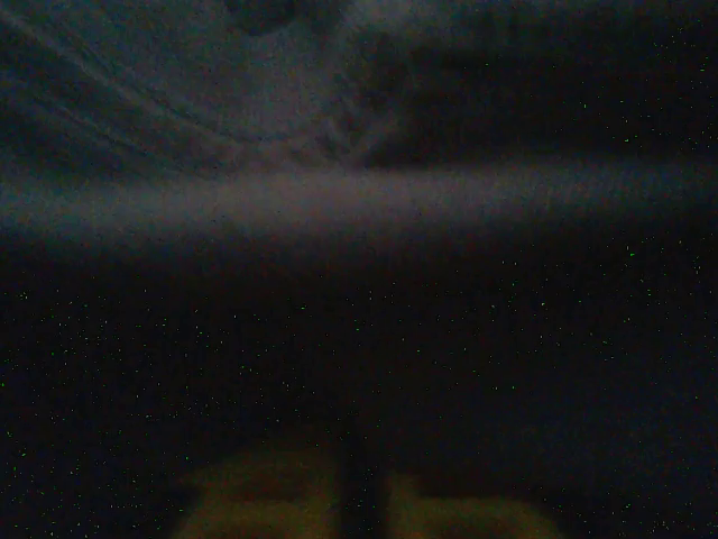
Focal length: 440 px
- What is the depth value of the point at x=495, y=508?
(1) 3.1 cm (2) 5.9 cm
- 2
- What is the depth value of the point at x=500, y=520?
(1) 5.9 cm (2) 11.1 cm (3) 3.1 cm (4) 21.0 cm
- 1
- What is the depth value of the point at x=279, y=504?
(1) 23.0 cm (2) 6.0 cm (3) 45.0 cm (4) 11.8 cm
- 2
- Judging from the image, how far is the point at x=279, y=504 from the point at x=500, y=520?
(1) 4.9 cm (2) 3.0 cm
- 2
